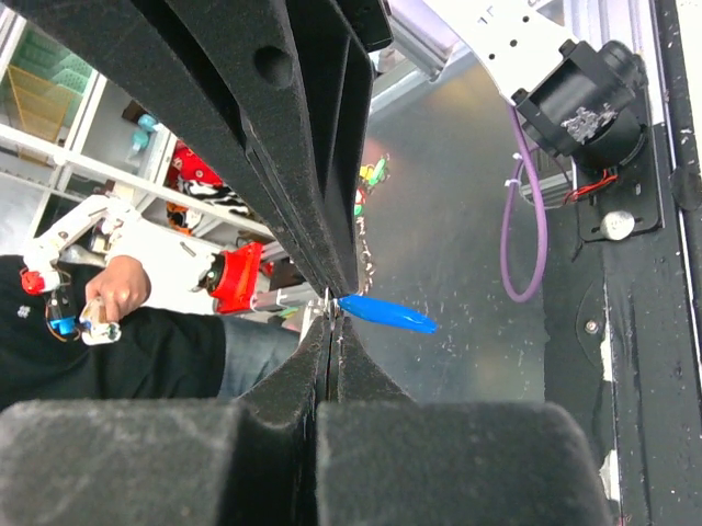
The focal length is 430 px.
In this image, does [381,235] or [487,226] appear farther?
[381,235]

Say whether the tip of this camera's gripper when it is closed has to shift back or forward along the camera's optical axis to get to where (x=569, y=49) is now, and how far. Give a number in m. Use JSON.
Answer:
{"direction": "forward", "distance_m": 0.186}

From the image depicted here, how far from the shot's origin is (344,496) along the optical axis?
1.15 inches

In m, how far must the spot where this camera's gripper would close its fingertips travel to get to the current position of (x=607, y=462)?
0.34

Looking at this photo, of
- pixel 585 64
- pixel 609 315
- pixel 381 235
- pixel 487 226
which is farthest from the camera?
pixel 381 235

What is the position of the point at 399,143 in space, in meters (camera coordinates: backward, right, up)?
(-0.734, 0.078, 0.209)

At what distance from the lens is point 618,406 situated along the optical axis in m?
0.37

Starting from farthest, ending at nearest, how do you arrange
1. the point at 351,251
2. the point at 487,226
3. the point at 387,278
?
the point at 387,278
the point at 487,226
the point at 351,251

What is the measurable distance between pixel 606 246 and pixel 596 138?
10.5 centimetres

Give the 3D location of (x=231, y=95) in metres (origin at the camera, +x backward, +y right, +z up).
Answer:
(-0.101, -0.029, 0.040)

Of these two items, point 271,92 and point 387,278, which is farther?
point 387,278

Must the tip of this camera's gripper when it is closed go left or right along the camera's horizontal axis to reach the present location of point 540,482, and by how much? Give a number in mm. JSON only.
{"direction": "right", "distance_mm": 19}

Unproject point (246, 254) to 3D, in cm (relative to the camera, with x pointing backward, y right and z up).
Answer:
(-97.5, -24.4, 2.4)

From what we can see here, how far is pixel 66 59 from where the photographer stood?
1.72 m

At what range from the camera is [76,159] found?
5.220ft

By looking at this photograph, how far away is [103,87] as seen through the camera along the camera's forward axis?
1719mm

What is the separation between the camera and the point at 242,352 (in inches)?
42.12

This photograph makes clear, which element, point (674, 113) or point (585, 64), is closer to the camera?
point (585, 64)

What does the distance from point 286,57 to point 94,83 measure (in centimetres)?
201.9

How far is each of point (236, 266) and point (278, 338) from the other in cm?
26.9

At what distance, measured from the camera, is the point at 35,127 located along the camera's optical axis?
1.61 m

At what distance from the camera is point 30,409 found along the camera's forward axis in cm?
3.3

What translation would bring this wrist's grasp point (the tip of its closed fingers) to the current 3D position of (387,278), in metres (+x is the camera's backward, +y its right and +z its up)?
(-0.506, 0.057, -0.001)

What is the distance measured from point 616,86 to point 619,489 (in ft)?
1.07

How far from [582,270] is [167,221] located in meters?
2.08

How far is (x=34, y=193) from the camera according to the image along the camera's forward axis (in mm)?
2017

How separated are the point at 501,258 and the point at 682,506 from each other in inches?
10.80
